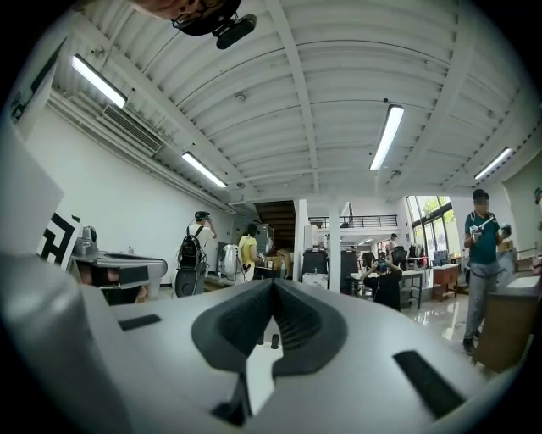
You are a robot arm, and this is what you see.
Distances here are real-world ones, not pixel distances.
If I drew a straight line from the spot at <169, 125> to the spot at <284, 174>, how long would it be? ~231 centimetres
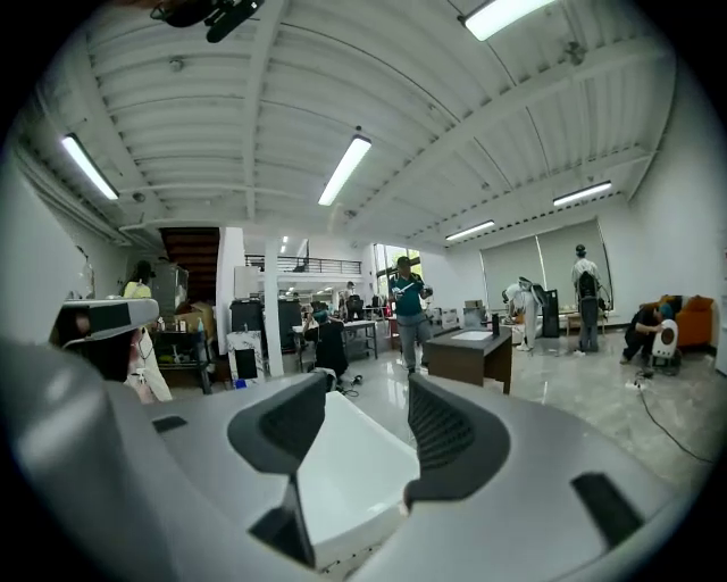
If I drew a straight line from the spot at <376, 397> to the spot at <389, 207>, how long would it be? ~324 centimetres
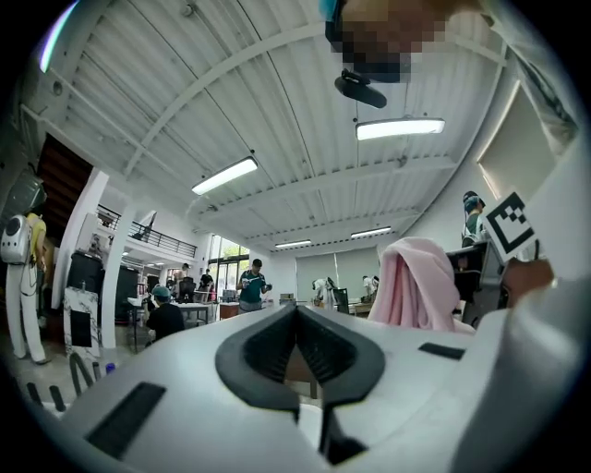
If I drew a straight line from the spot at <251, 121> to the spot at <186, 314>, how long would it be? ~376 centimetres
